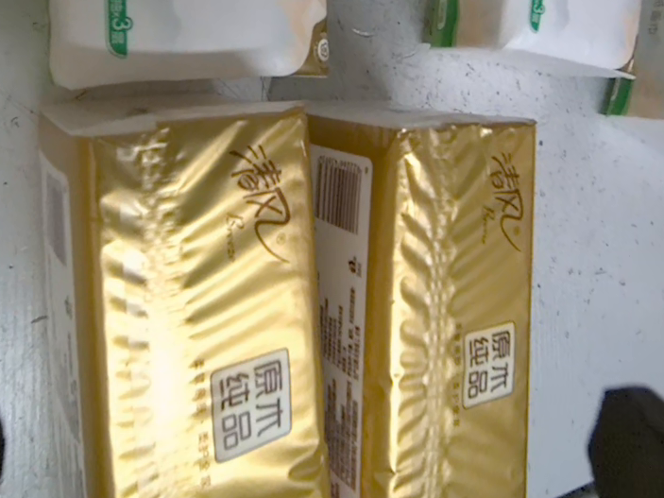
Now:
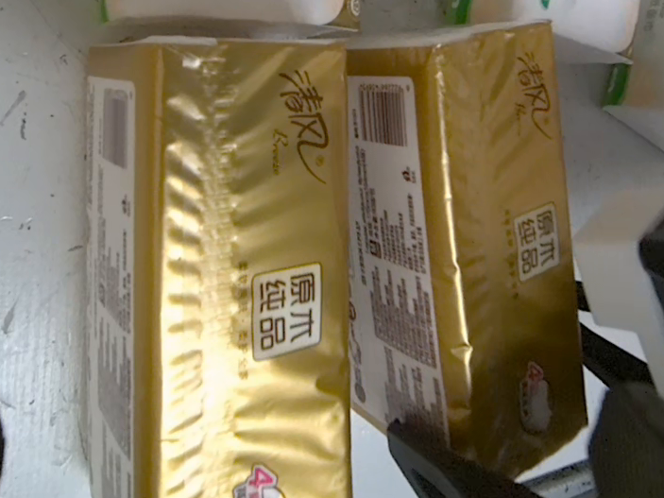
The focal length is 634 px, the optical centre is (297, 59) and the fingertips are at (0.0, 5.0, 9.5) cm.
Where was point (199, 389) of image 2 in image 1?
out of view
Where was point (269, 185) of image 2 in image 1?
[224, 273]
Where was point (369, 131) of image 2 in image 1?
[325, 211]
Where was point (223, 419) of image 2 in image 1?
out of view
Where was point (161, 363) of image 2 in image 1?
[114, 473]
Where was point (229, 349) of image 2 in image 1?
[189, 451]
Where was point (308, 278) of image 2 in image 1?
[274, 366]
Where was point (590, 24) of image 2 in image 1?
[585, 43]
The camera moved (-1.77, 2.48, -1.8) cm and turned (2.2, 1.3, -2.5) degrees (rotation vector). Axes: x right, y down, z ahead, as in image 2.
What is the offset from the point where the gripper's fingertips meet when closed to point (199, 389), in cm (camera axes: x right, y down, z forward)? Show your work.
In image 1: out of view, so can't triangulate
Depth: about 17.7 cm
Right of the camera: about -2.7 cm
Down from the camera: about 8.6 cm
From the fingertips = (right, down, depth) - fingertips = (-2.7, 8.6, 17.7) - (0.0, 5.0, 9.5) = (-2.7, 3.6, 8.2) cm
Would closing now pinch that exact spot? no
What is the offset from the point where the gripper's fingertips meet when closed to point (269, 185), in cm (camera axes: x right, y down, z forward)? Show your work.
In image 1: (224, 273)
Lens distortion: small
With the camera's turn undone = (224, 273) rotated by (-2.2, -1.3, 2.5) degrees = (198, 297)
Parallax in y = 297 - 185 = 112 px
Pixels from centre = 297 - 59 = 238 px
Depth = (focal length * move down - pixels from centre * move ahead) / parallax = (634 * 2.48 - 238 * (-1.8)) / 112 = (1572.32 - (-428.4)) / 112 = 2000.72 / 112 = 17.9 cm
Right of the camera: about -0.8 cm
Down from the camera: about 3.3 cm
From the fingertips = (right, down, depth) - fingertips = (-0.8, 3.3, 17.9) - (0.0, 5.0, 9.5) = (-0.8, -1.7, 8.4) cm
Would closing now pinch that exact spot? no
